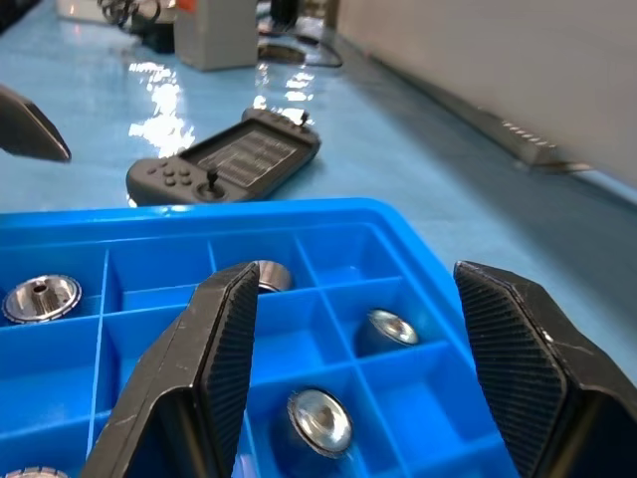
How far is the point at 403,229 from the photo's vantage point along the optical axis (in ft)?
0.82

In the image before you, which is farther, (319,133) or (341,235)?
(319,133)

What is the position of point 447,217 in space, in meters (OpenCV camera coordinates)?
(0.133, -0.024, 0.376)

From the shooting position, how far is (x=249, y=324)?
0.09m

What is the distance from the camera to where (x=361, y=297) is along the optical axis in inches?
8.77

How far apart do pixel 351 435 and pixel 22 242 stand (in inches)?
6.93

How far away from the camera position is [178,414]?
0.199ft

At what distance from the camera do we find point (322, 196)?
1.241 ft

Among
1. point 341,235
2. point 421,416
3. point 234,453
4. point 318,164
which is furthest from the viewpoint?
point 318,164

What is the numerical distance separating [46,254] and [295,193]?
0.22 m

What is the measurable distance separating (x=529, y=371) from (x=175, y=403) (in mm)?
61

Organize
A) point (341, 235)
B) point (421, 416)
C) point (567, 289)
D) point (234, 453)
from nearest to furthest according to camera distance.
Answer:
point (234, 453) → point (421, 416) → point (341, 235) → point (567, 289)

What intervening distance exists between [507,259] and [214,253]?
251 millimetres

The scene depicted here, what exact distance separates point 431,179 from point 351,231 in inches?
8.98

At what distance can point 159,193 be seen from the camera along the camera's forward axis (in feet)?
0.93

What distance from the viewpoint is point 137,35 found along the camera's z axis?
2.217 feet

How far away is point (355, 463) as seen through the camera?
0.15 metres

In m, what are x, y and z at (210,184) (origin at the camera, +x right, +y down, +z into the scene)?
(-0.074, -0.044, 0.294)

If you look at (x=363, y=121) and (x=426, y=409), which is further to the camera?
(x=363, y=121)

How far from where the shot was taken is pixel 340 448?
0.501 ft

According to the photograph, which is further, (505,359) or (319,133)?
(319,133)

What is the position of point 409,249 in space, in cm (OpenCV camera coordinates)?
(6.0, 0.4, 23.3)

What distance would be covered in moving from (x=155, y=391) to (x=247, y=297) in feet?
0.11
